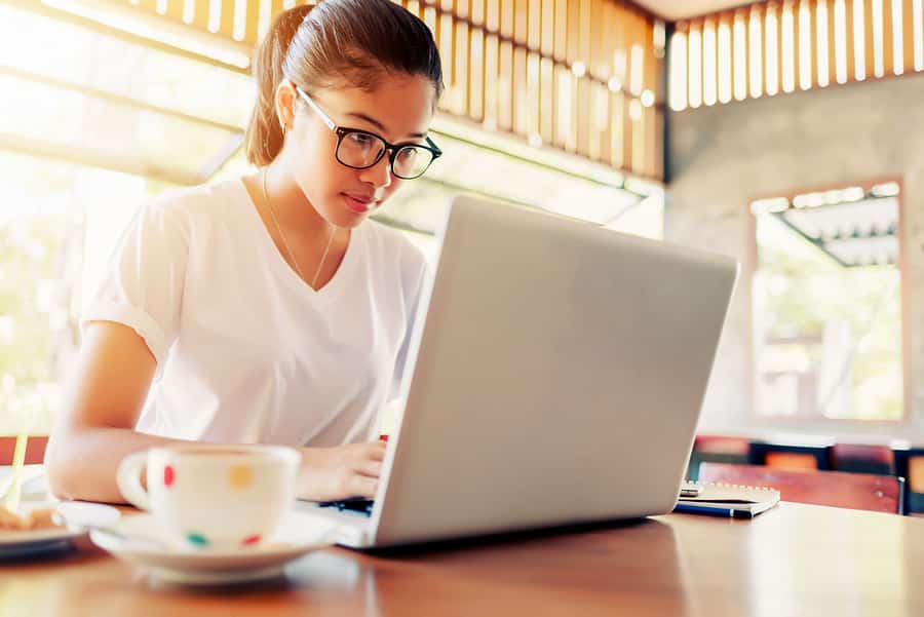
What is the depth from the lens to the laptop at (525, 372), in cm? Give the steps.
Edges: (470, 195), (376, 548)
Actual span across the line of sight ≈ 30.7 cm
Apparent span = sqrt((470 - 376)^2 + (548 - 195)^2) = 365 px
Focal length ≈ 830 px
Distance from the camera = focal length * actual span / apparent span = 830 * 30.7 / 365 = 69.8 cm
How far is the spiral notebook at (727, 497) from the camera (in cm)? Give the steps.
Edges: (679, 495), (777, 505)
Actual span across the line of sight ≈ 11.9 cm
Apparent span = sqrt((777 - 679)^2 + (505 - 495)^2) = 99 px
Distance from the camera = focal length * actual span / apparent span = 830 * 11.9 / 99 = 99.8 cm
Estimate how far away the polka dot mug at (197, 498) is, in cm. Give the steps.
Edges: (116, 483), (295, 483)
Actual span across the line of sight ≈ 11.4 cm
Apparent span = 295 - 116 = 179 px
Distance from the camera = focal length * actual span / apparent span = 830 * 11.4 / 179 = 52.9 cm
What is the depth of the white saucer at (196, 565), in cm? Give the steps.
Edges: (90, 538), (333, 535)
Actual span across the line of sight ≈ 15.7 cm
Apparent span = sqrt((333 - 90)^2 + (538 - 535)^2) = 243 px
Distance from the camera = focal length * actual span / apparent span = 830 * 15.7 / 243 = 53.6 cm
